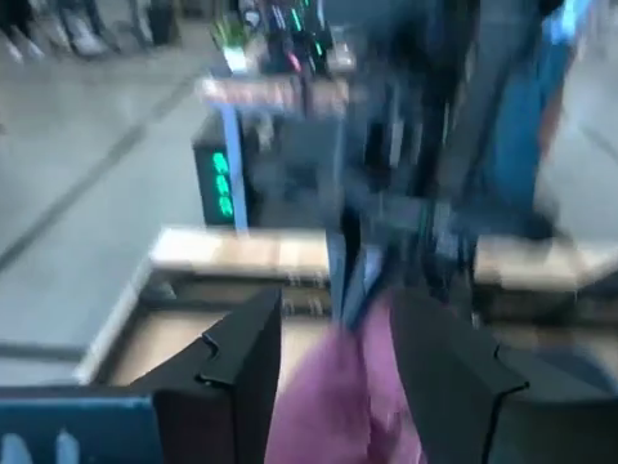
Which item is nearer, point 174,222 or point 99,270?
point 99,270

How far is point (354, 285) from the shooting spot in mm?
250

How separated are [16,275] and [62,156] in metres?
1.311

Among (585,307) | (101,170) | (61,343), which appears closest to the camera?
(585,307)

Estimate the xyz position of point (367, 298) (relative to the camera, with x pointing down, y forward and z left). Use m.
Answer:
(0.039, 0.248, -0.035)

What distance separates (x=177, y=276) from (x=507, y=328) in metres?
0.450

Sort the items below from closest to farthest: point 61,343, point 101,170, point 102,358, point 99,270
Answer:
1. point 102,358
2. point 61,343
3. point 99,270
4. point 101,170

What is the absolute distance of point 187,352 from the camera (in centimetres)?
6.9

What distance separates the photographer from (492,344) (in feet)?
0.240

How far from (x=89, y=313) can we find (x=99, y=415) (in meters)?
1.907

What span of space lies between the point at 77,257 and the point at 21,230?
1.481 feet

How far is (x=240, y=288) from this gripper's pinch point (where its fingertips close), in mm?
489

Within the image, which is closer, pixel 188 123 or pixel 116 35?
pixel 188 123

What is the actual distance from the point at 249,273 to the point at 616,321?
492mm

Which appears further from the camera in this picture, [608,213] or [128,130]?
[128,130]

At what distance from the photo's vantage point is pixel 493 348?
7.2cm

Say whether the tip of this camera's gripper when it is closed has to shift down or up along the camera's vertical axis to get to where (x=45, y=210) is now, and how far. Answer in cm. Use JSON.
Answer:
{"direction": "up", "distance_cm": 13.9}

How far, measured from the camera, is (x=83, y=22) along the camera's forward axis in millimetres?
4487

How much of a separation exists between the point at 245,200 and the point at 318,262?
49.28 inches

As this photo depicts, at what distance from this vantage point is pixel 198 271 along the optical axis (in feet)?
2.015

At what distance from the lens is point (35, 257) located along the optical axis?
1.990 metres

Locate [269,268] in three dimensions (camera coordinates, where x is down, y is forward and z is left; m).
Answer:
(0.054, 0.619, 0.058)

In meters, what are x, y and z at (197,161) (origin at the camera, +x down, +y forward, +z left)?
(-0.336, 2.000, 0.534)

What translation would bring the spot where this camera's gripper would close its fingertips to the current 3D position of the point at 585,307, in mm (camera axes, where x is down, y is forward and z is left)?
(80, 440, -357)

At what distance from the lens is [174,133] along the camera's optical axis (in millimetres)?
3270

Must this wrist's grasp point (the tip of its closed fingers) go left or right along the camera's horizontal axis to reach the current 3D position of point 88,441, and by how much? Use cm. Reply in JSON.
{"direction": "left", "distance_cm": 2.9}

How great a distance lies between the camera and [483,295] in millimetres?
554
